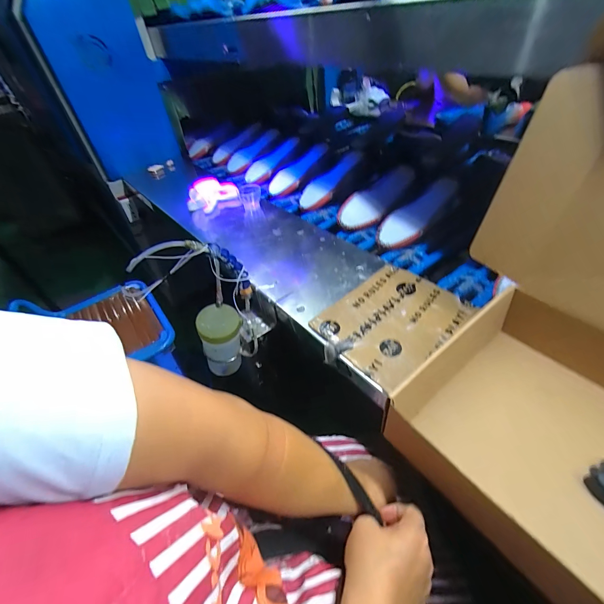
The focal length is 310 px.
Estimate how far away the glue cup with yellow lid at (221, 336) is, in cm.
58.3
